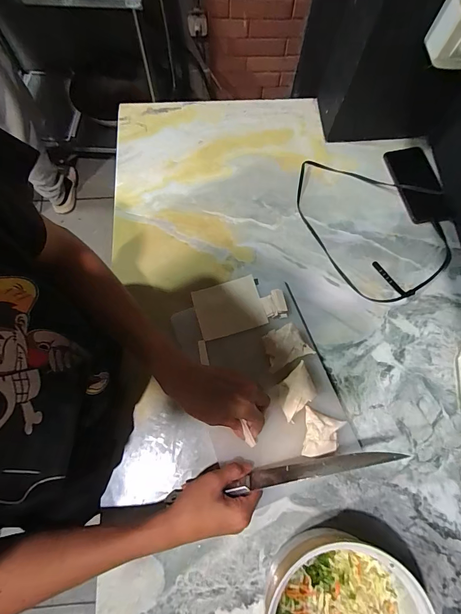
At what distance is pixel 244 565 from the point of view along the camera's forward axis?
432 millimetres

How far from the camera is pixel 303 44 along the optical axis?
1328mm

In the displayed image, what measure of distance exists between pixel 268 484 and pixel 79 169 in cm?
163.0

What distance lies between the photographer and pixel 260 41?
4.358 feet

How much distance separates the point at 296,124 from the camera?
648mm

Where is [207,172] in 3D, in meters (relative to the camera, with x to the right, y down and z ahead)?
(-0.043, -0.249, 0.624)

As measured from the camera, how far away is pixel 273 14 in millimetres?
1244

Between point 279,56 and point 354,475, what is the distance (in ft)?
5.063

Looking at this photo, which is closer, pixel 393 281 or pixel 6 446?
pixel 6 446

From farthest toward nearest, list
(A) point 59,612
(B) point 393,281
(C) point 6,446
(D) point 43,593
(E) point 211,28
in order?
1. (E) point 211,28
2. (A) point 59,612
3. (B) point 393,281
4. (D) point 43,593
5. (C) point 6,446

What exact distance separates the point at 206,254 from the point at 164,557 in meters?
0.436

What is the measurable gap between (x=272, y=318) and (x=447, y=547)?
377mm

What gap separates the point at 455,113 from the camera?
0.566 metres

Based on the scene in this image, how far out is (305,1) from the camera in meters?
1.200

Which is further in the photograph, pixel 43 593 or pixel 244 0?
pixel 244 0

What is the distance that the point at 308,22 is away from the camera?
4.106 feet

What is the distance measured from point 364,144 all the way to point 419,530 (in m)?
0.640

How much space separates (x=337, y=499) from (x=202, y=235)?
44.7cm

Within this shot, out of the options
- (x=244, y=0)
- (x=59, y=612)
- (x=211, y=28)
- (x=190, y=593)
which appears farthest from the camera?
(x=211, y=28)

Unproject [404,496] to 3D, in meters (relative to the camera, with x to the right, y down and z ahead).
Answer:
(0.237, 0.259, 0.462)

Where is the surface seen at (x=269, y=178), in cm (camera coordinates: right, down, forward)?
(7.0, -23.4, 61.7)

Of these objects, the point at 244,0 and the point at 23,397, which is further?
the point at 244,0

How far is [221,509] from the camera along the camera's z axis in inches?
15.56
